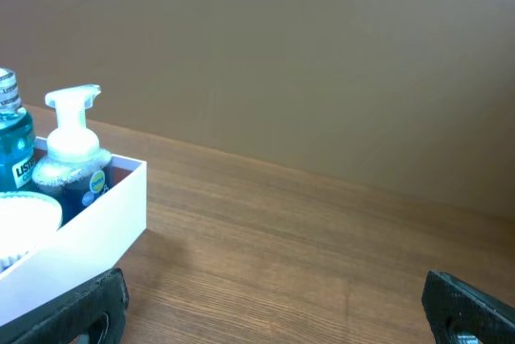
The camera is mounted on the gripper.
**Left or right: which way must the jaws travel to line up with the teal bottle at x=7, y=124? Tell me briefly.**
Left, that's it.

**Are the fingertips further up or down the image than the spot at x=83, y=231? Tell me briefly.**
The fingertips are further down in the image.

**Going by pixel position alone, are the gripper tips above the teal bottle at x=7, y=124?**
No.

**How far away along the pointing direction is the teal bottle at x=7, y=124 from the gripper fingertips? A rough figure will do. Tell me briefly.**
Still 8 inches.

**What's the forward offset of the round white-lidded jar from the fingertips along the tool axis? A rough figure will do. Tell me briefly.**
Still 6 inches.

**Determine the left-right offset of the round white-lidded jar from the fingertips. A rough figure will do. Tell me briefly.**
Around 9 inches left.

